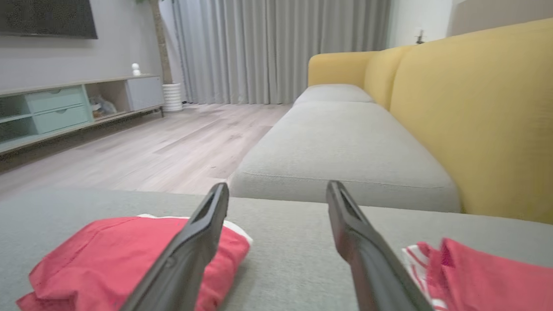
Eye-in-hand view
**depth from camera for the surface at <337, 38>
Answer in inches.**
about 130.8 in

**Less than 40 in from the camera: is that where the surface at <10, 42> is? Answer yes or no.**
no

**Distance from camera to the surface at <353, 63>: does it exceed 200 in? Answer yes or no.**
no

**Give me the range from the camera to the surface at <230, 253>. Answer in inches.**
about 8.9 in

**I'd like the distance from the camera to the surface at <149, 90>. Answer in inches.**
about 106.9 in

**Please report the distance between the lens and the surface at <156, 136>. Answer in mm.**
about 2189 mm

